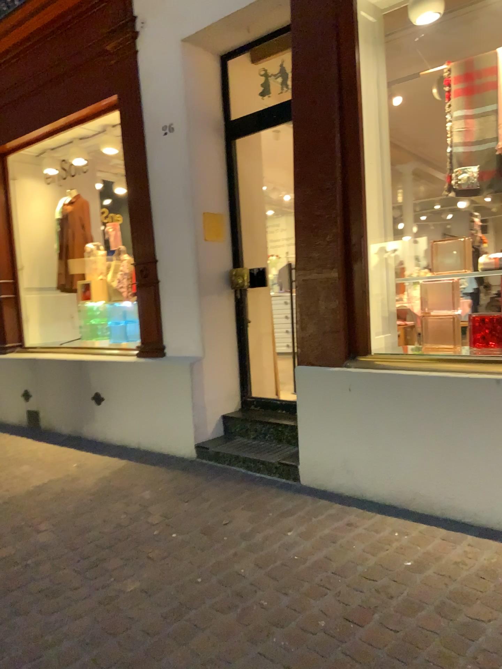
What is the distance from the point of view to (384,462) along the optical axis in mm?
2889

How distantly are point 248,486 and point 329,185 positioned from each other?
5.82 feet

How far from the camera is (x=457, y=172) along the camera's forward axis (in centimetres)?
292

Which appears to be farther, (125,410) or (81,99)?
(81,99)

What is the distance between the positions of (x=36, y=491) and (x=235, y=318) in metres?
1.85

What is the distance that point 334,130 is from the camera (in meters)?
3.02

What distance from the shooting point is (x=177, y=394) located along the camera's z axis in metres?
3.95

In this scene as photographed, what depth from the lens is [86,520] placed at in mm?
2959

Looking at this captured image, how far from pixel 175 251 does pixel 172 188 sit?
45 cm

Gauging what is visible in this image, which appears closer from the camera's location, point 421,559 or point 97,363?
point 421,559

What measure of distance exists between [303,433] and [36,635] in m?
1.62

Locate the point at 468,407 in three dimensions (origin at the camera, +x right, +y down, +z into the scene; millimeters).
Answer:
(1011, 373, 2574)

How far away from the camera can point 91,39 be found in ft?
14.7

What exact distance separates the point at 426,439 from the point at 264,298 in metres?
1.94

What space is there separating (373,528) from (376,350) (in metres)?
0.96

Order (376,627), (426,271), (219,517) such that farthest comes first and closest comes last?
(426,271) > (219,517) > (376,627)

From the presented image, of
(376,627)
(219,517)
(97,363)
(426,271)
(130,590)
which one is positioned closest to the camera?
(376,627)

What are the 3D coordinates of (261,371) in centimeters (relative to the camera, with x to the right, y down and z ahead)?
(9, 35, 442)

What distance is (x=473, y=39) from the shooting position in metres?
3.95

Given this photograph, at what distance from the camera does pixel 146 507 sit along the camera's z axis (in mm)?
3068

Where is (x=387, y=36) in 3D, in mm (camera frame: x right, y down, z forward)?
(945, -2005, 3830)

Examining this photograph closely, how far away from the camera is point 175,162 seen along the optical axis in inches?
156
